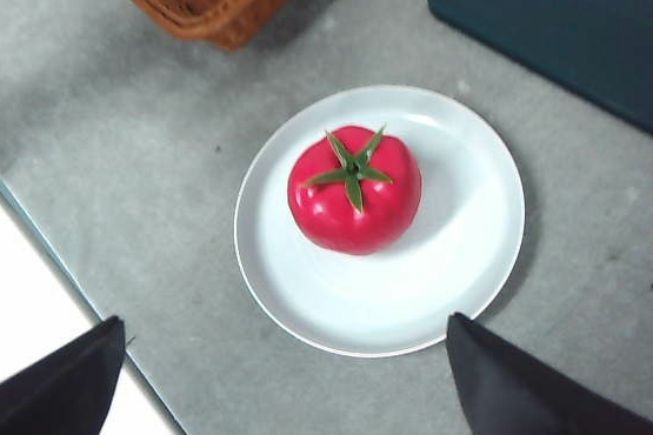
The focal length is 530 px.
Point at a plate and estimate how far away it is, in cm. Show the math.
Position in the image: (465, 265)
Edges: (234, 222), (524, 222)
Size in pixels = 524 - 234 = 290 px
Physical size ≈ 18.6 cm
Depth = focal length · physical size / size in pixels = 530 · 18.6 / 290 = 34.0 cm
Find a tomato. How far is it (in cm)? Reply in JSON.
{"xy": [355, 193], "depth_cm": 29.9}
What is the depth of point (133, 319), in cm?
39.1
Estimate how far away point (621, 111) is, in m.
0.32
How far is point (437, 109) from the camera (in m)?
0.36
